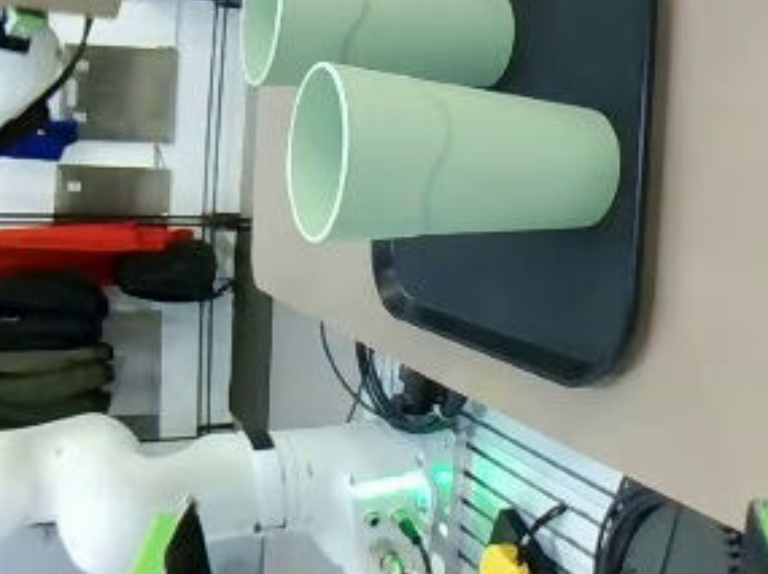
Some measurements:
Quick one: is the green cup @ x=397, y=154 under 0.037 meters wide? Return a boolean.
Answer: False
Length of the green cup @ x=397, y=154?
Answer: Approx. 0.172 meters.
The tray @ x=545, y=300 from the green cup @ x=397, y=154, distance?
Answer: Approx. 0.171 meters.
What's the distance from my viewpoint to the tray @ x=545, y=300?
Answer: Approx. 0.574 meters.
